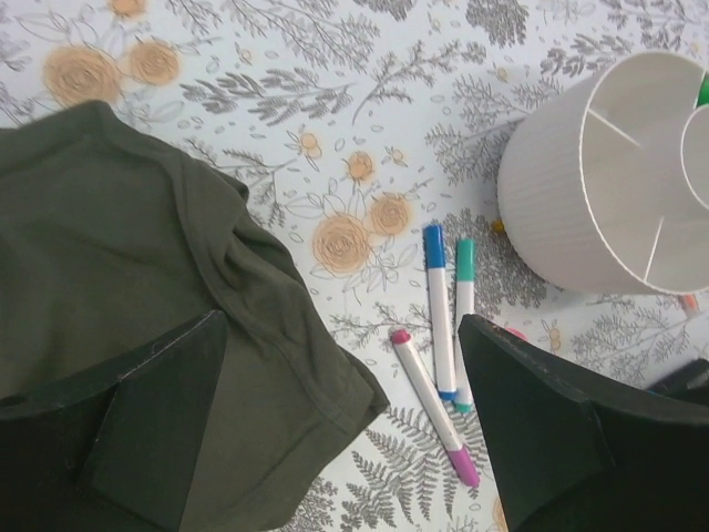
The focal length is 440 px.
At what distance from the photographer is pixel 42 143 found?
0.225 metres

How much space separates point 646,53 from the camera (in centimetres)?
25.7

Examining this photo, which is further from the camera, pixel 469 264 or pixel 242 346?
pixel 469 264

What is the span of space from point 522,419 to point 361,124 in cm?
24.4

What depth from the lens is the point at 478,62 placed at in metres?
0.332

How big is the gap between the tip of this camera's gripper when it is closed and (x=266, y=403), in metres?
0.123

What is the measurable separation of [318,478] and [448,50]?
317 mm

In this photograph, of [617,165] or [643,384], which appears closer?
[617,165]

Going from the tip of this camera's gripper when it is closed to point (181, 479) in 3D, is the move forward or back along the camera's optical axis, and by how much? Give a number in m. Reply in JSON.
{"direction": "back", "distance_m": 0.037}

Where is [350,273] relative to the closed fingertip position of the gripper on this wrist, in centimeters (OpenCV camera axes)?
(0.5, -1.6, 14.3)

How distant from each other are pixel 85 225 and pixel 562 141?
26.3 cm

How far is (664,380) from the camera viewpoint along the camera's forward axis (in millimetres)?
366

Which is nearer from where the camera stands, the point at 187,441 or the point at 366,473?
the point at 187,441

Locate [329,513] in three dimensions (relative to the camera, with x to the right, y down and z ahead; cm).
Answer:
(-1.1, 15.8, 28.0)

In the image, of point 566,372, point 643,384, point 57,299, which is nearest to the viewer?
point 566,372

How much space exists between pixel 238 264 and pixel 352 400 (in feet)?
0.344

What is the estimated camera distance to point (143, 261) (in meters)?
0.231

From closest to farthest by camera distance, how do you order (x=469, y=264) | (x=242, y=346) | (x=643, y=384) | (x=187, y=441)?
(x=187, y=441) < (x=242, y=346) < (x=469, y=264) < (x=643, y=384)

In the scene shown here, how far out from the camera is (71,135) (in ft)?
0.750

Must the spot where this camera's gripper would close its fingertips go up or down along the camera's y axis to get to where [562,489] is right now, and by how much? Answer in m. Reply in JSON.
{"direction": "down", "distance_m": 0.023}

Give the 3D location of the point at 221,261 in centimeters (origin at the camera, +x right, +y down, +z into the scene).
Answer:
(-6.3, -0.5, 22.0)

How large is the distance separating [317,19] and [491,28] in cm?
14.1

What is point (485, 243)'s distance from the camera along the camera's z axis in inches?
12.81

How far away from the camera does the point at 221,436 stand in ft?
0.765

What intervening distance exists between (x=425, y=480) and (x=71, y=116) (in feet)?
1.028

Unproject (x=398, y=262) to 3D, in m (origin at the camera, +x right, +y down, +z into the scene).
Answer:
(0.036, -0.006, 0.303)

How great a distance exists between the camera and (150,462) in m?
0.095
